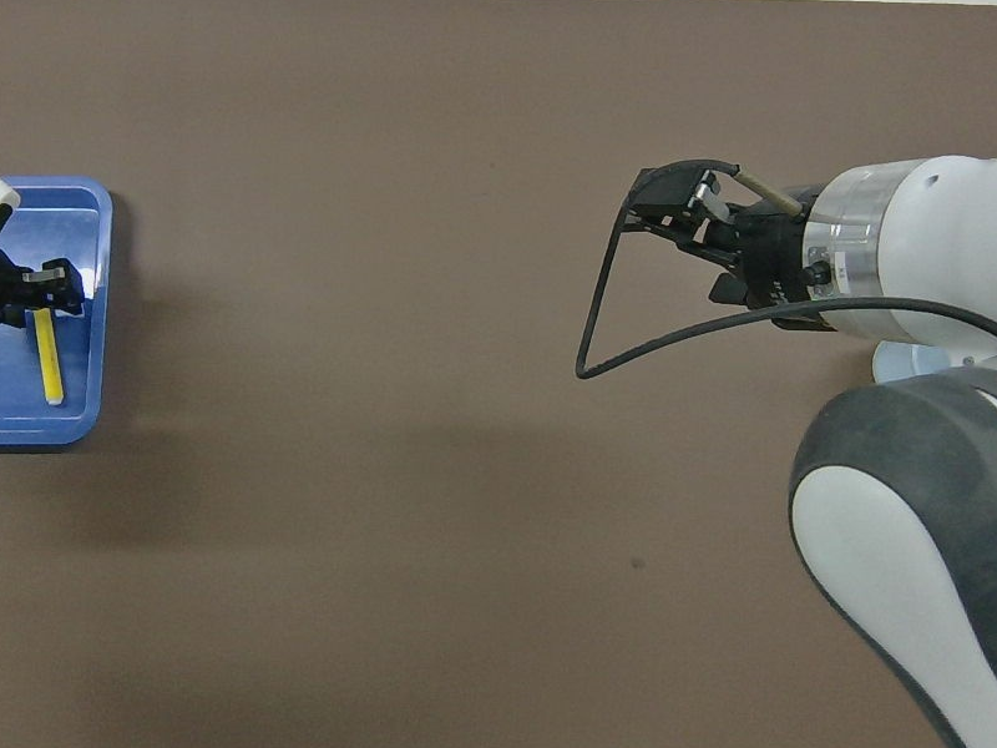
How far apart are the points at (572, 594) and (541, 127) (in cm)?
48.5
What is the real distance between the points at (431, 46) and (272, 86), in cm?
17.8
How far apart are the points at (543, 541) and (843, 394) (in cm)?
55.6
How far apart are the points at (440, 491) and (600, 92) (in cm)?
45.7
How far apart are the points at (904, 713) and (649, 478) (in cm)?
32.9
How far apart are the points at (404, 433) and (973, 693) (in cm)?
62.3
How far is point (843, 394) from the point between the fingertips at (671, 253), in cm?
27.1
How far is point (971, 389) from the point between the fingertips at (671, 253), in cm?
29.2
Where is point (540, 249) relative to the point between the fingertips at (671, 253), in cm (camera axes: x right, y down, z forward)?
-7.4, -2.8, 29.6
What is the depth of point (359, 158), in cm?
90.9
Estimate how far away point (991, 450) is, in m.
0.292
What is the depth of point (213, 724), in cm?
82.0
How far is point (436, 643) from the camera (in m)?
0.831
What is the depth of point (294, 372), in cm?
87.3
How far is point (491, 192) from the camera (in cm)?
90.2
